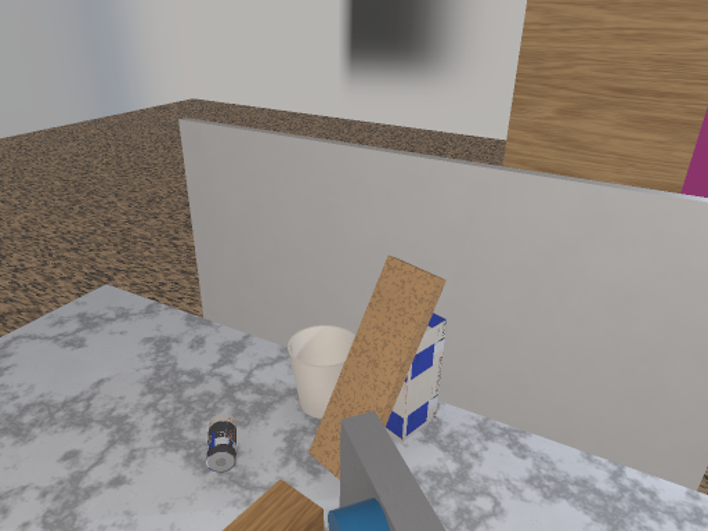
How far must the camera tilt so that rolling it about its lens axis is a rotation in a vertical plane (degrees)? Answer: 27
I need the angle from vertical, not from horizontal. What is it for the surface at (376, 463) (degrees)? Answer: 90
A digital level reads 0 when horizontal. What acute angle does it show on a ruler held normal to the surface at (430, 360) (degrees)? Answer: 0
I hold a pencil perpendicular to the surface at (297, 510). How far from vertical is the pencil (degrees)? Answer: 0
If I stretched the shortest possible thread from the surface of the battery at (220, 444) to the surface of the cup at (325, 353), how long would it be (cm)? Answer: 8.5
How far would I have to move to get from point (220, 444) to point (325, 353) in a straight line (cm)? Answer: 18.7
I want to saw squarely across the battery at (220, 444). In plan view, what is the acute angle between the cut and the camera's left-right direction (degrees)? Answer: 11
